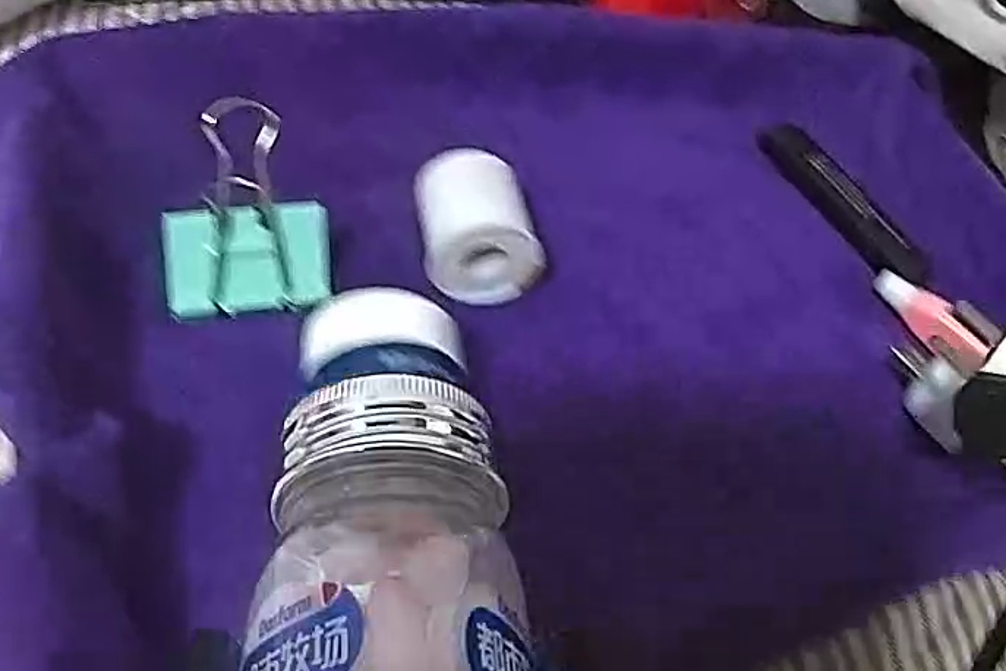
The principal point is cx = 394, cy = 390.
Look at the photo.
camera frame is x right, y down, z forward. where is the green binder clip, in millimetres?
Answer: (-35, -44, 226)
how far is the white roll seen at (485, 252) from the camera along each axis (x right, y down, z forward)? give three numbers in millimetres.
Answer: (26, -45, 231)
